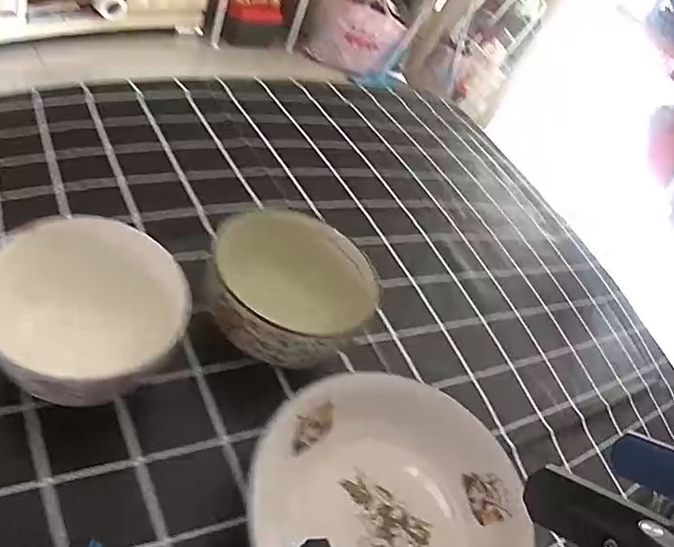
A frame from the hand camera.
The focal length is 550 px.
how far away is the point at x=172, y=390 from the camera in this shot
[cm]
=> ~29.3 centimetres
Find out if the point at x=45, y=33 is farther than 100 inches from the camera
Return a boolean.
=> False
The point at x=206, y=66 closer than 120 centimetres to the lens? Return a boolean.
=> False
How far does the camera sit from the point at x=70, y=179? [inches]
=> ~15.2 inches
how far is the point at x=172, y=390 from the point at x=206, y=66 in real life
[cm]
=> ~149.9 centimetres
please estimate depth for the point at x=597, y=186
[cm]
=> ~171.9 centimetres
